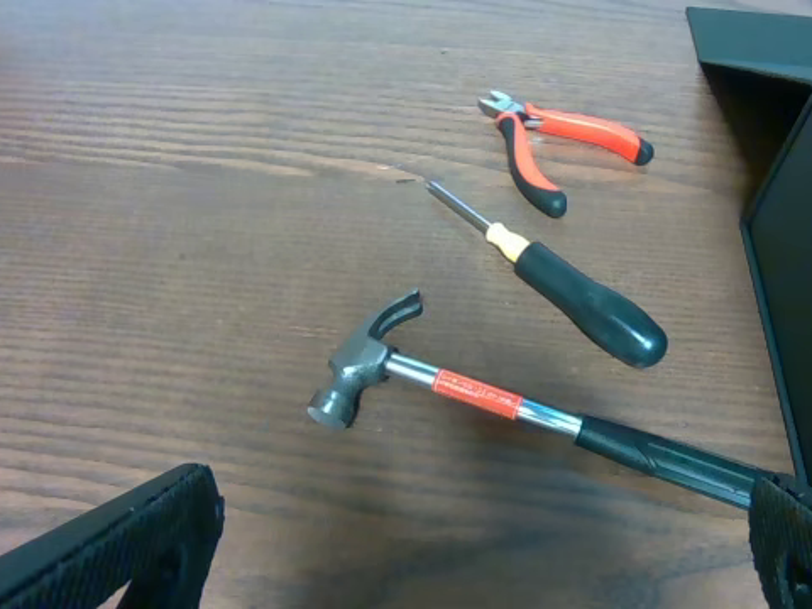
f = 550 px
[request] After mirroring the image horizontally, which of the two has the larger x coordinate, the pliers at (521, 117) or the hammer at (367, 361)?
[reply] the hammer
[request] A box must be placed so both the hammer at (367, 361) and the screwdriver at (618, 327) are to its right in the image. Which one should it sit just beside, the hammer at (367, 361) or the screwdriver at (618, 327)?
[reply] the hammer
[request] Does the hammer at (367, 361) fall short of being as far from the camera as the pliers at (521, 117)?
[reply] yes
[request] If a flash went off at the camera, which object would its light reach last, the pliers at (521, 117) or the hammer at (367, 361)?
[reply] the pliers
